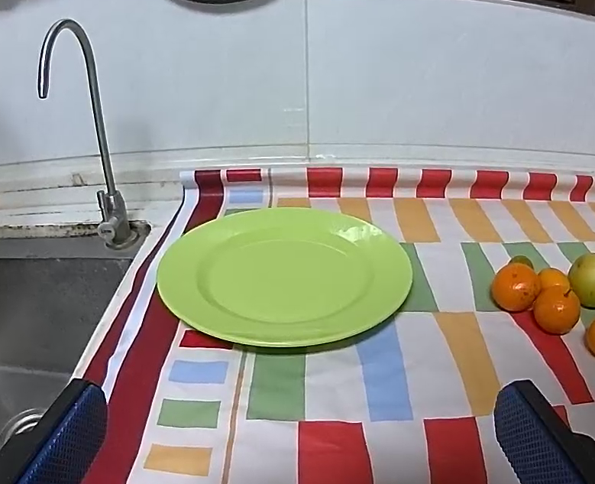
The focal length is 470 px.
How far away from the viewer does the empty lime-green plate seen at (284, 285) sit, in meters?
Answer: 0.405 metres
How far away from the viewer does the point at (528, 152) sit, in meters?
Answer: 0.555 metres
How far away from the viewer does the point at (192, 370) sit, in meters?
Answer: 0.320 metres
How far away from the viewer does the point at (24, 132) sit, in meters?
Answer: 0.554 metres
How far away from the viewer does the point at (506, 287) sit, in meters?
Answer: 0.362 metres
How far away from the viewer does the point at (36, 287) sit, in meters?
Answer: 0.515 metres
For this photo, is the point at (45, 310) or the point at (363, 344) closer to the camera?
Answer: the point at (363, 344)
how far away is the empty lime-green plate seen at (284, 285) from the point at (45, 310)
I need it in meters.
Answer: 0.337 metres
